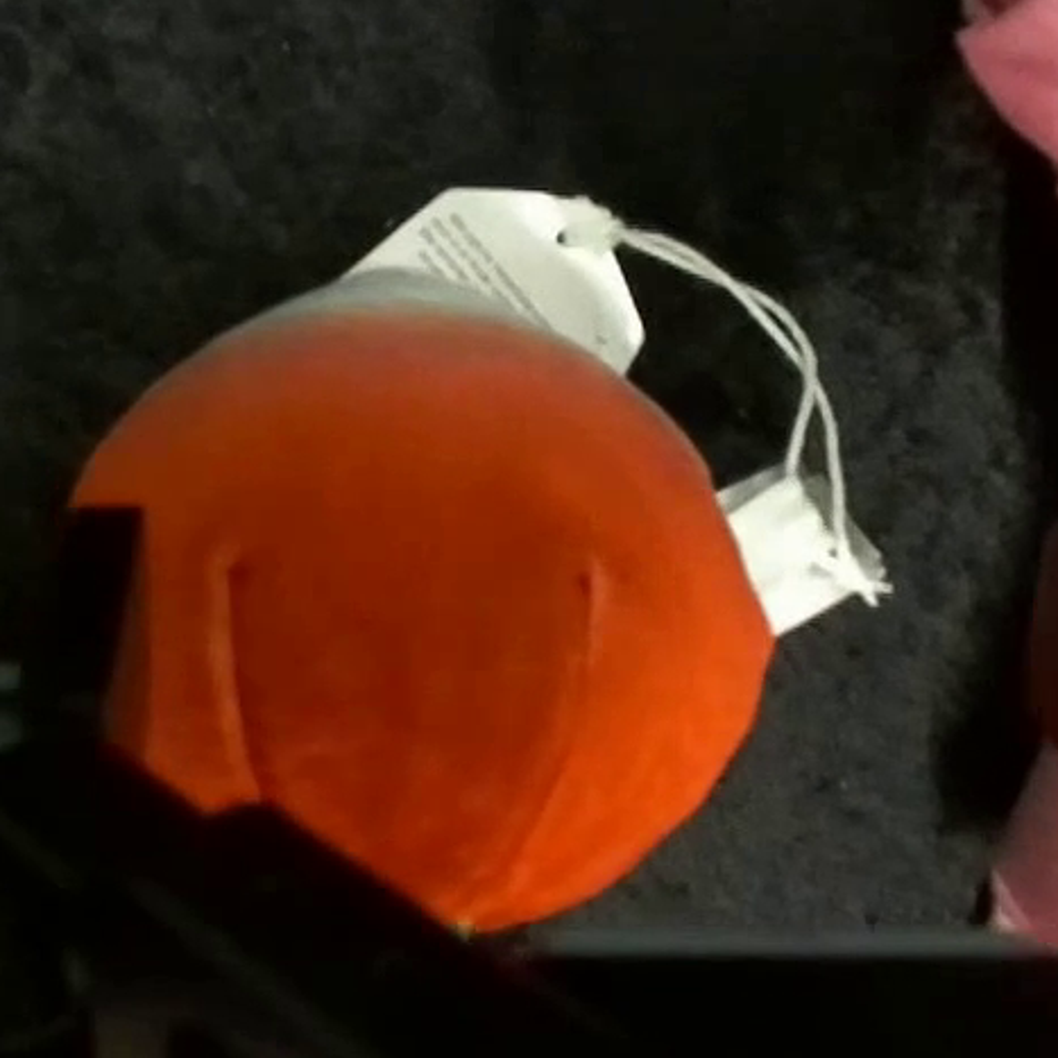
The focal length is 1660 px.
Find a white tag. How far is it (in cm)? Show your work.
Location: (483, 232)
Opposite edges: (411, 218), (632, 300)
Apparent size = √((632 − 411)² + (300 − 218)²) = 236 px
Physical size ≈ 3.2 cm
Depth = focal length × physical size / apparent size = 1660 × 3.2 / 236 = 22.5 cm
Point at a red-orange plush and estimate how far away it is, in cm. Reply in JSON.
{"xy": [442, 658], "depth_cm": 16.9}
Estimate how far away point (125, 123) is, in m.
0.22
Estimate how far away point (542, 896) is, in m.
0.18
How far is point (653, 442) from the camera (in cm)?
18.9
